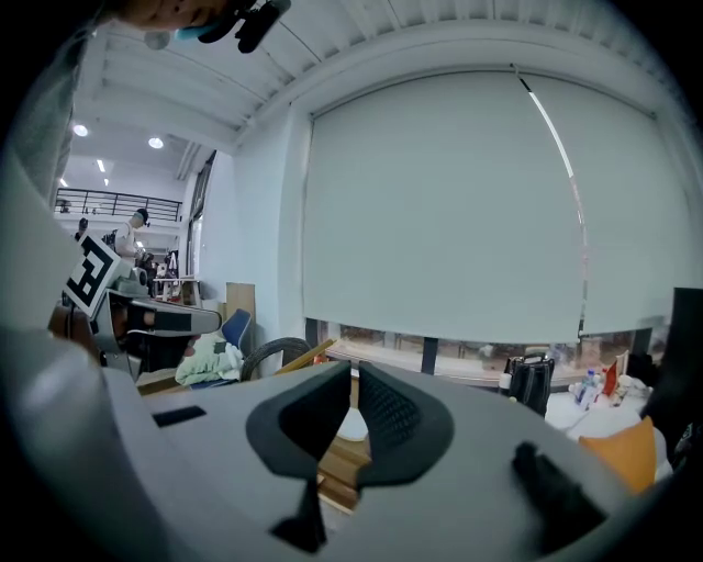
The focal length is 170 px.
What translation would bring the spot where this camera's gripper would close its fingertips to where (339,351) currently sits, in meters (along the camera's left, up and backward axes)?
(0.116, -0.537, -1.213)

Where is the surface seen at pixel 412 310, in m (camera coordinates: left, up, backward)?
(-0.308, -0.154, -0.852)

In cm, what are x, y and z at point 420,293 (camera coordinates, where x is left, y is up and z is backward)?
(-34.3, -6.5, -83.3)

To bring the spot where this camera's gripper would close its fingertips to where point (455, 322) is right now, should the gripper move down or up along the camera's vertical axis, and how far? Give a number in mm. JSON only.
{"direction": "down", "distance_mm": 153}

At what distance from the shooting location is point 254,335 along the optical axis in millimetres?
1264

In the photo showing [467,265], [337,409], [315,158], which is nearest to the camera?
[337,409]

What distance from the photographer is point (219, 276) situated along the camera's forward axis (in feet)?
5.507

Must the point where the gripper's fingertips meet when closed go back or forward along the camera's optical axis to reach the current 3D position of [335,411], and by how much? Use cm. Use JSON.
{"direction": "back", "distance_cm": 2.1}

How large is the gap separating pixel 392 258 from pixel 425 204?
0.345m

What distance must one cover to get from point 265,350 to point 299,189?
48.48 inches

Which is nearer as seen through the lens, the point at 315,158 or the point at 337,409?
the point at 337,409

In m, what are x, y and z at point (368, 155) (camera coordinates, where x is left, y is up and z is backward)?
(-0.093, 0.844, -0.952)

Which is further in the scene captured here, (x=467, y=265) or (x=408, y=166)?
(x=408, y=166)

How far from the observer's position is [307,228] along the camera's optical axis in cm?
120.2

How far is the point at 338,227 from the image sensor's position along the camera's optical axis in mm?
1066

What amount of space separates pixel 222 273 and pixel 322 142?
172.3 centimetres

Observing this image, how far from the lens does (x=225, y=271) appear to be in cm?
156.4

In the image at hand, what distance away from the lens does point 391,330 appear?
0.908 m

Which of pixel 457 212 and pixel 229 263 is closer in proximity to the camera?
pixel 457 212

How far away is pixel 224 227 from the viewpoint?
1.599 m

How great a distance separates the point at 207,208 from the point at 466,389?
3457mm

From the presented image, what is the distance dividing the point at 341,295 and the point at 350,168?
87.7cm

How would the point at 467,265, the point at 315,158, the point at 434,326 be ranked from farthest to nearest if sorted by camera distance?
1. the point at 315,158
2. the point at 434,326
3. the point at 467,265

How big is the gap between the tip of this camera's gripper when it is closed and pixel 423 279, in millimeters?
807

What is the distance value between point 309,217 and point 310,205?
98 mm

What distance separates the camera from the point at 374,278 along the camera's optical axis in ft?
3.134

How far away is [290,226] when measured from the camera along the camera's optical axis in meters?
1.151
